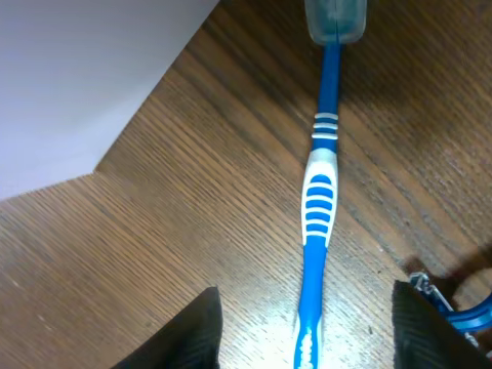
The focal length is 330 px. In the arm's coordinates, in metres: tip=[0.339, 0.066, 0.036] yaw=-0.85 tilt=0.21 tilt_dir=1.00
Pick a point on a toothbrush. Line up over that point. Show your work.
Toothbrush: pixel (319, 188)
Going straight down, the gripper lands at: (300, 251)
Offset right in the picture: about 0.007 m
Offset up in the picture: about 0.027 m
Picture right, in the arm's axes = (cos(yaw), sin(yaw)) = (cos(-0.85), sin(-0.85)) = (0.660, -0.751)
Picture up, in the arm's axes = (-sin(yaw), cos(yaw)) = (0.751, 0.660)
Move = offset right * picture right + offset up * picture up = 0.007 * (0.660, -0.751) + 0.027 * (0.751, 0.660) = (0.025, 0.013) m
Target = tip + move = (0.339, 0.066) + (0.025, 0.013) = (0.364, 0.079) m
Length of the move = sqrt(0.025^2 + 0.013^2) = 0.028 m
Lined up before moving (within 0.02 m)? 0.028 >= 0.02, so no
